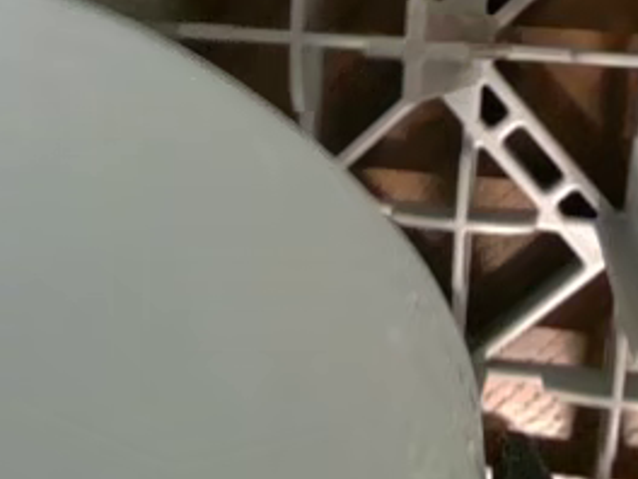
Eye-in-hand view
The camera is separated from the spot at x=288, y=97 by 7 inches.
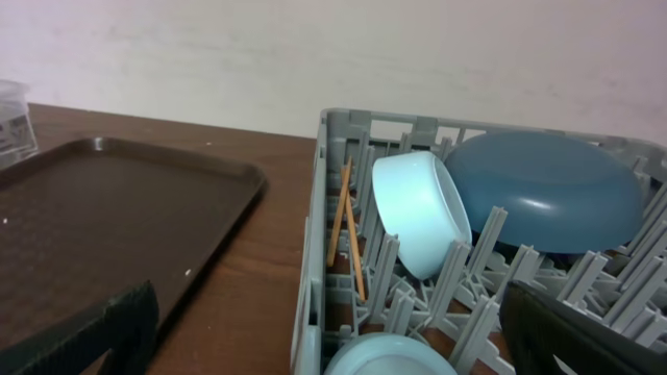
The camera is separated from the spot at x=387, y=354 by 7 inches.
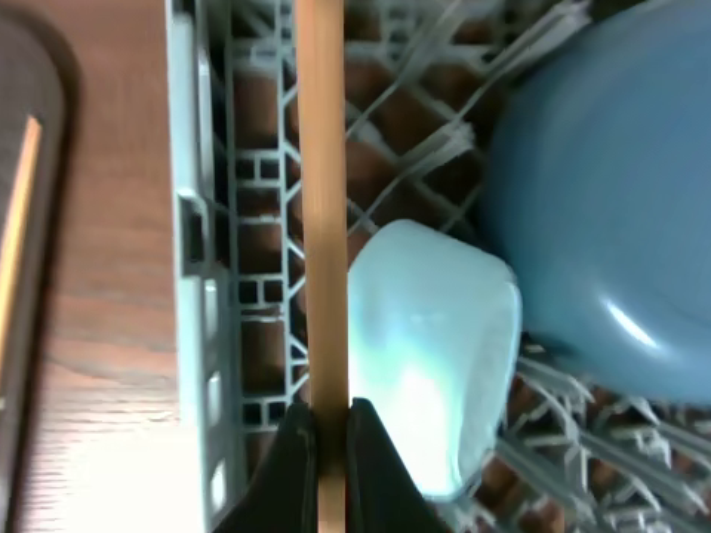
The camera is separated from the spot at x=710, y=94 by 8 inches.
